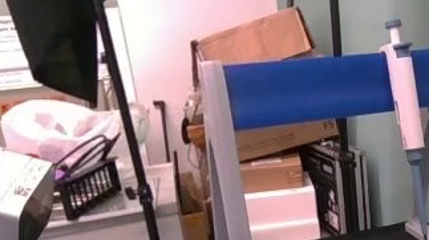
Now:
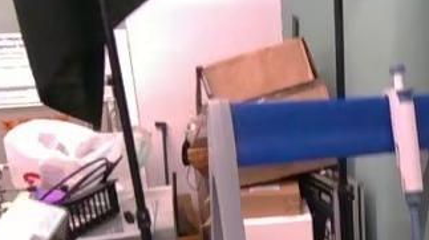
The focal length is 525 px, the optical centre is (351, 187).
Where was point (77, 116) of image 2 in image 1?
[73, 94]
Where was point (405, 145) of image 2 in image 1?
[404, 101]
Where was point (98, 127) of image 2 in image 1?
[95, 105]
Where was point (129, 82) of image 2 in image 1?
[124, 61]
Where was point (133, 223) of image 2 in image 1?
[135, 199]
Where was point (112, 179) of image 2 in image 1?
[111, 157]
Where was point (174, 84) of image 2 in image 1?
[170, 62]
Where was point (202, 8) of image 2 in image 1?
out of view
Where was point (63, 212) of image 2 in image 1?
[51, 168]
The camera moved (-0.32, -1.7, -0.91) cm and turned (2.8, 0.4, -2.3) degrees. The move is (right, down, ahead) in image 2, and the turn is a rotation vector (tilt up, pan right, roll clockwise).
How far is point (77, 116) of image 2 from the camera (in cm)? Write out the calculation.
In image 1: (73, 94)
Lens distortion: small
Without the rotation = (73, 94) rotated by (-2.8, -0.4, 2.3) degrees = (74, 109)
Shift in y = 109 - 116 = -7 px, too small to triangulate
Depth ≈ 111.7 cm
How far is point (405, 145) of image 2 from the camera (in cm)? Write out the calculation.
In image 1: (404, 101)
Lens distortion: small
Without the rotation = (404, 101) rotated by (-2.8, -0.4, 2.3) degrees = (403, 129)
Shift in y = 129 - 145 = -16 px
Pixels from centre = 129 - 187 = -58 px
Depth = (focal length * move down - pixels from centre * move ahead) / shift = (525 * (-1.7) - (-58) * (-0.91)) / (-16) = (-892.5 - 52.78) / (-16) = -945.28 / (-16) = 59.1 cm
